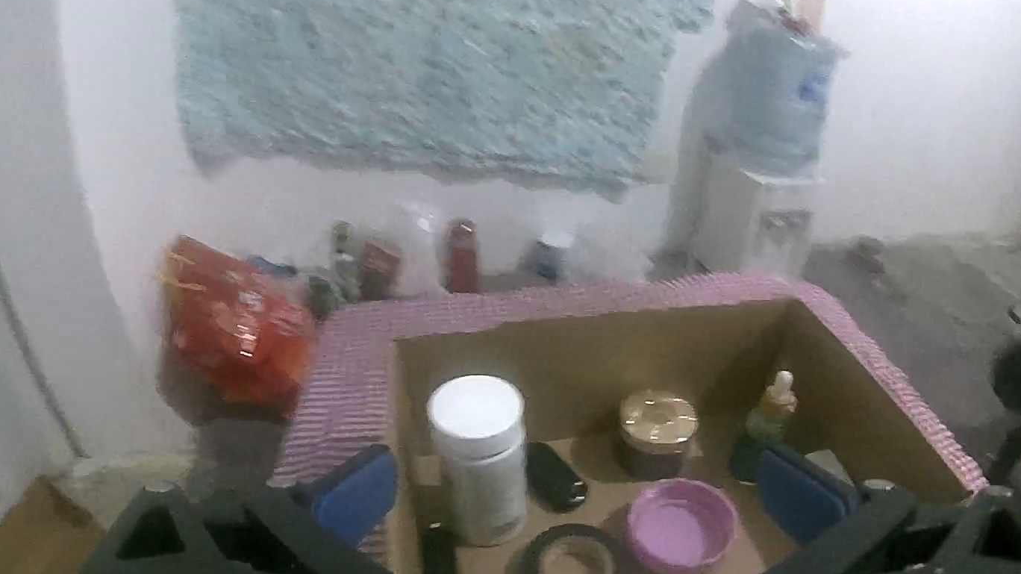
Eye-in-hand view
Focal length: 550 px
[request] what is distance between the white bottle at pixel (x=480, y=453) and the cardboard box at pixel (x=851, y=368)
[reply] Around 255 mm.
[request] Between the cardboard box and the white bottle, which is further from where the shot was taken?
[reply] The cardboard box.
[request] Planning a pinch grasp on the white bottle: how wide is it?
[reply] Around 49 mm.
